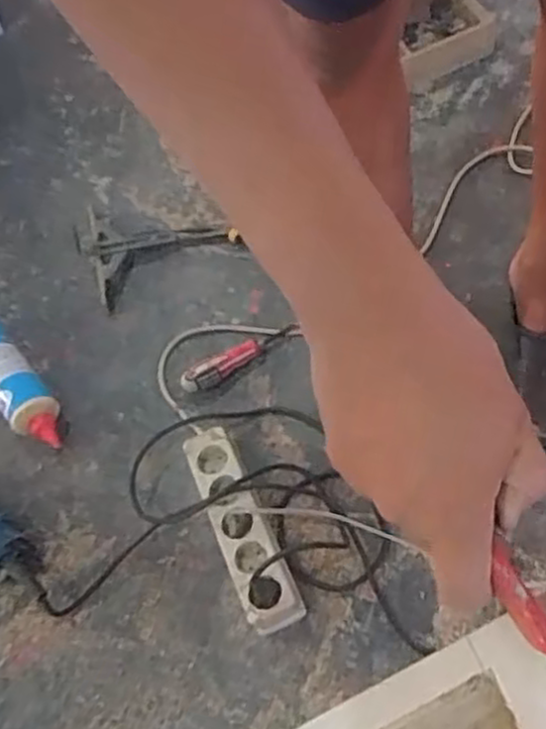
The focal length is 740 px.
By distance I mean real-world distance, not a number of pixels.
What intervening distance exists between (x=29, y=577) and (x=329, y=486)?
38.1 cm

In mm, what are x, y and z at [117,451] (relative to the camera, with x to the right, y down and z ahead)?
(-203, 117, 1052)

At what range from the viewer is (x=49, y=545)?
3.297ft

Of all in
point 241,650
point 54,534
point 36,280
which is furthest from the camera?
point 36,280

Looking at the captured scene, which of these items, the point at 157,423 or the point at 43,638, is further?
the point at 157,423

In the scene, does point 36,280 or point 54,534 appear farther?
point 36,280

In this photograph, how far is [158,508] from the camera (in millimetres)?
1014

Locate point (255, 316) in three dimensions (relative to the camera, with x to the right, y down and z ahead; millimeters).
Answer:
(-21, -71, 1124)

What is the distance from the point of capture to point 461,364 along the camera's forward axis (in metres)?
0.296

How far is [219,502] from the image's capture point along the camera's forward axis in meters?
0.923

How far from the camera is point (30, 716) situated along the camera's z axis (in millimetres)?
920

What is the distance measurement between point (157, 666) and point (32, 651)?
156 mm

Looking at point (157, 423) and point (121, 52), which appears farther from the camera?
point (157, 423)

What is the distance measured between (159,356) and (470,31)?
78.9cm

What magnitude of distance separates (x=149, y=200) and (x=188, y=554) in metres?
0.603

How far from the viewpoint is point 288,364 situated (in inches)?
42.26

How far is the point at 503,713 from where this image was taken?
0.325 metres

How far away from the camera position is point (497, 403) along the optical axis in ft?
0.983

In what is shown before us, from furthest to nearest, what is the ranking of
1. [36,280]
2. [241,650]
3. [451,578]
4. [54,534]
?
[36,280], [54,534], [241,650], [451,578]

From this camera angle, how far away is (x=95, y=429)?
1.080 meters

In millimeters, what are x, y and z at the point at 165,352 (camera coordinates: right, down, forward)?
(-149, -18, 1124)

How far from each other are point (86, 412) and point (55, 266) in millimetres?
290

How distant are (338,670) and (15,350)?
0.633m
